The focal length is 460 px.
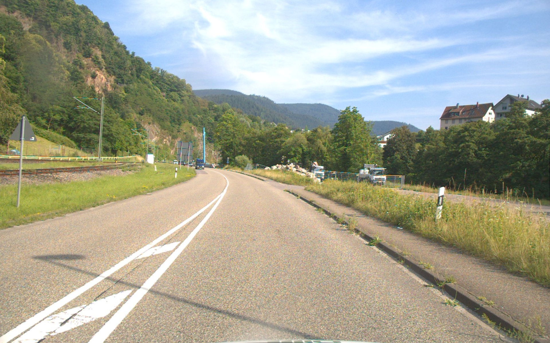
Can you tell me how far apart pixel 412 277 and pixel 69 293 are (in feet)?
15.3

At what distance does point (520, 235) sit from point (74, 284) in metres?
6.85

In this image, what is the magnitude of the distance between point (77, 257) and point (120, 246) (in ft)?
3.77

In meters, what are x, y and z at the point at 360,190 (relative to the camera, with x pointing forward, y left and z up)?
(18.72, -3.28, -0.86)

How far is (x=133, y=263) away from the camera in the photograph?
7.57 meters

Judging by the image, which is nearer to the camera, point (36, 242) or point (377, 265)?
point (377, 265)

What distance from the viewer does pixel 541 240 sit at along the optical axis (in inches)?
293

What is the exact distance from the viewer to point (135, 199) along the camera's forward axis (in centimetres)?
2189

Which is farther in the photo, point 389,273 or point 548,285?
point 389,273

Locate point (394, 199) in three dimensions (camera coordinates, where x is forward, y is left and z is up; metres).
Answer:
(15.69, -3.90, -1.00)

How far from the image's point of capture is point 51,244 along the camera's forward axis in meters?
9.14

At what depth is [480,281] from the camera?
6.35 metres

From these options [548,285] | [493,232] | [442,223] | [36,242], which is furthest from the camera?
[442,223]

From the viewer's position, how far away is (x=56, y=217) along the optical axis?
13649 mm

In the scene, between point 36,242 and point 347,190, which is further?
point 347,190

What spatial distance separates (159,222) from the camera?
1316 centimetres

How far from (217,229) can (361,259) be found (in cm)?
474

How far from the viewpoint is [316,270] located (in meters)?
7.28

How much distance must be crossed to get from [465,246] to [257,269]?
412 cm

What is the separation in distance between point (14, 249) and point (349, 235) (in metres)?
7.06

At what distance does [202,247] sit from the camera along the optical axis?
9.19 metres

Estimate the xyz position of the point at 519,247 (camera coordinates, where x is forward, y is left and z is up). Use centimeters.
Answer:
(730, -379, -118)

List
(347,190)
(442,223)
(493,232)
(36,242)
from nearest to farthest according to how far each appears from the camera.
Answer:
(493,232)
(36,242)
(442,223)
(347,190)
